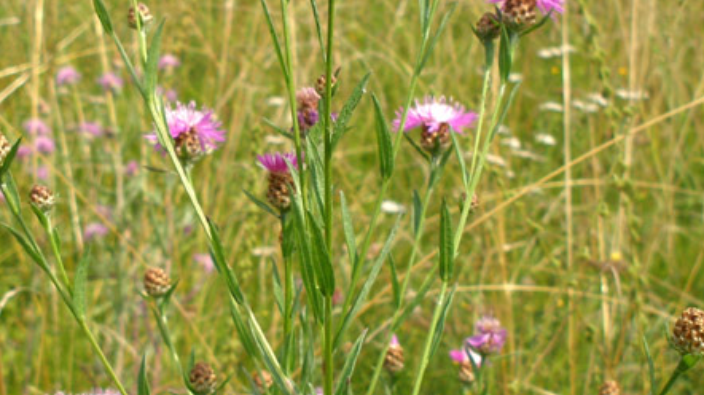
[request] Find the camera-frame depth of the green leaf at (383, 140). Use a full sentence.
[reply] In camera coordinates, the green leaf at (383, 140) has a depth of 43.3 centimeters.
